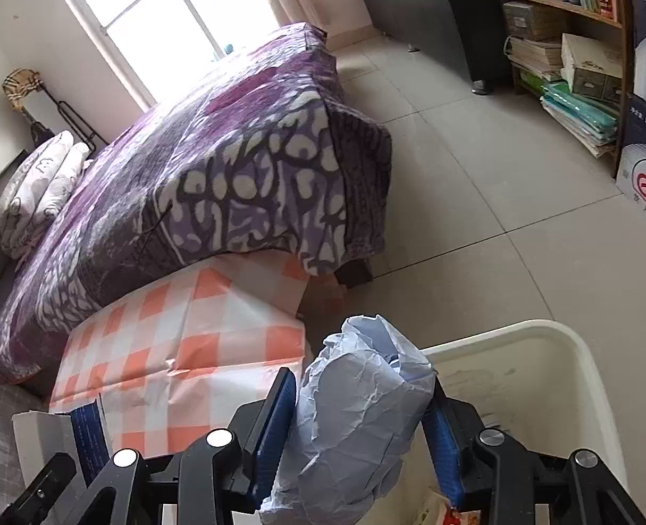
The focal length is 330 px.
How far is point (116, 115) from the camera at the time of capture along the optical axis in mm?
2075

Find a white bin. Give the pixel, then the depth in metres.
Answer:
(570, 374), 0.184 metres

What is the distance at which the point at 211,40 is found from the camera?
187.6 cm

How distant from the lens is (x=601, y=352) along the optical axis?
0.35m

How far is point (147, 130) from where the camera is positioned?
1.00m

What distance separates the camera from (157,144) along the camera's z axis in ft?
2.10

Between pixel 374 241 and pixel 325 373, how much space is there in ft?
1.30

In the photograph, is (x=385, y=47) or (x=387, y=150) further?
(x=385, y=47)

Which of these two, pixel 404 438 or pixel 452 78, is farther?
pixel 452 78

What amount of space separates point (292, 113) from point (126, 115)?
251.7cm

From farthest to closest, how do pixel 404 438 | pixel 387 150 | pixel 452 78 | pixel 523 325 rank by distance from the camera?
pixel 452 78, pixel 387 150, pixel 523 325, pixel 404 438

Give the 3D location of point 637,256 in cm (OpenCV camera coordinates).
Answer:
(56.8, -3.2, 39.3)

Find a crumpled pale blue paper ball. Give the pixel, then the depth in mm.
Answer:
[358,427], 86 mm

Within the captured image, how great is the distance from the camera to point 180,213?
1.458 ft

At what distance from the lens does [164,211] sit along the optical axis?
0.45 meters

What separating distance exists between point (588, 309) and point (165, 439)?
61.6 centimetres

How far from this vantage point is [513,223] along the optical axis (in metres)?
0.56

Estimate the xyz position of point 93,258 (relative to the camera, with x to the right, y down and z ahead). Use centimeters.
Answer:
(-42.4, -2.0, 49.5)

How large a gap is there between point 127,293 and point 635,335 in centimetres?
86.3
